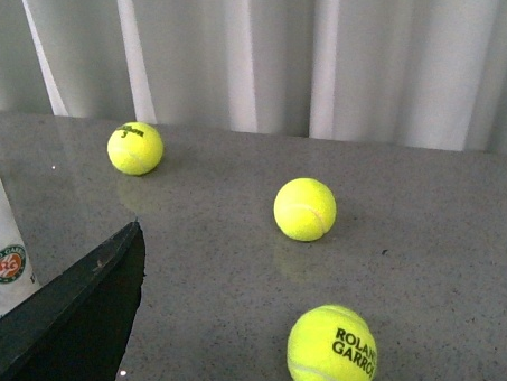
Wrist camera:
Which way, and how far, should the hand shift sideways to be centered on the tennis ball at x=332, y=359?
It comes to 2.3 cm right.
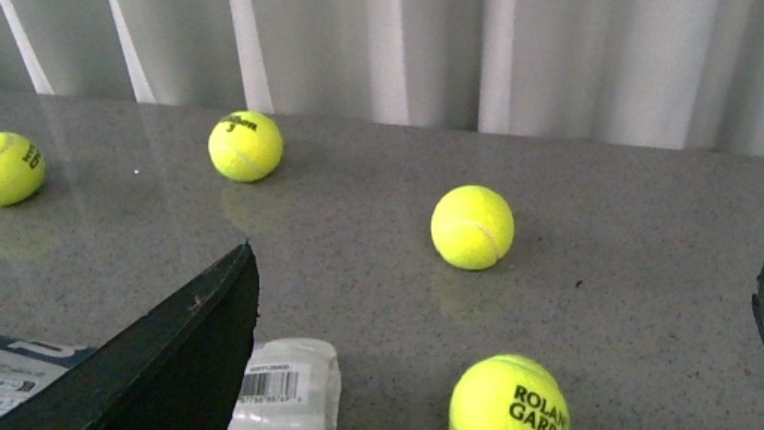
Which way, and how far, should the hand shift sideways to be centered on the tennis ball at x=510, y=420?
It comes to 2.3 cm right.
